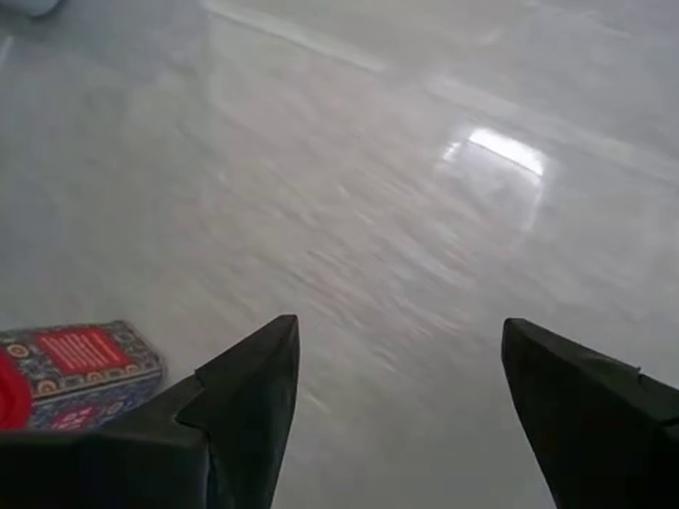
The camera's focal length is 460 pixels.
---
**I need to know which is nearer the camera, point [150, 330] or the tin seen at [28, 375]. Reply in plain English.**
The tin seen at [28, 375] is closer to the camera.

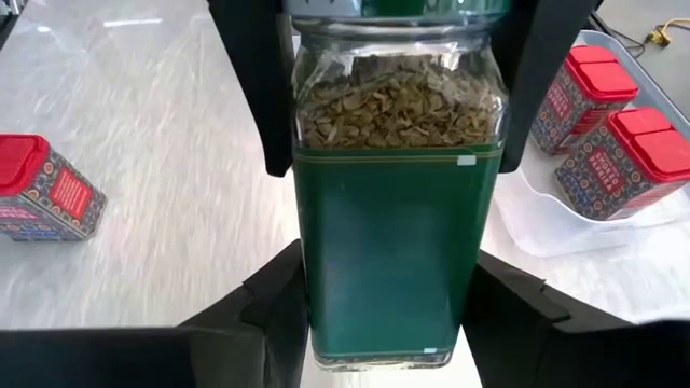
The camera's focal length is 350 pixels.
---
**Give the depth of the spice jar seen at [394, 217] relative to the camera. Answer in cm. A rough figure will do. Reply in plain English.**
Approximately 8 cm.

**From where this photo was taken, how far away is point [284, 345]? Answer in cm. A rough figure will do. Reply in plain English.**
Close to 7 cm.

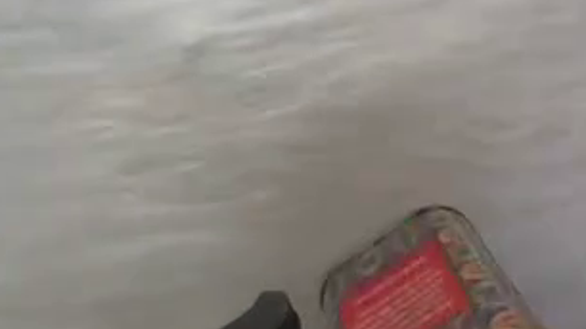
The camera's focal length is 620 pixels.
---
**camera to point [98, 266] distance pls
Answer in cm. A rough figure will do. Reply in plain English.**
The depth is 17 cm.

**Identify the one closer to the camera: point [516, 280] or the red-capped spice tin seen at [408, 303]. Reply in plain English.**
That would be the red-capped spice tin seen at [408, 303].

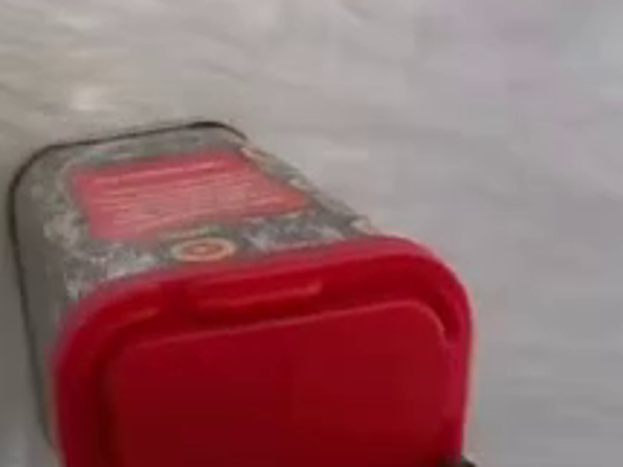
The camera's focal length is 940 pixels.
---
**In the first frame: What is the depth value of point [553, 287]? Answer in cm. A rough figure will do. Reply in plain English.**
Somewhere near 19 cm.

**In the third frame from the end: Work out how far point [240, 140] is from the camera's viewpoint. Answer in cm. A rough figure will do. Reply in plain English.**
I'd estimate 35 cm.

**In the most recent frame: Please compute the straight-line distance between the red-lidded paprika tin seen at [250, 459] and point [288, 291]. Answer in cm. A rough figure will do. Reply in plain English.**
Roughly 2 cm in a straight line.

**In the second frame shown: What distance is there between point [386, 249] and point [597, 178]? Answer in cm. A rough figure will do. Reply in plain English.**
I get 29 cm.

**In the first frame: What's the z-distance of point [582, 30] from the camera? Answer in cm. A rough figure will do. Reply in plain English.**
Somewhere near 19 cm.

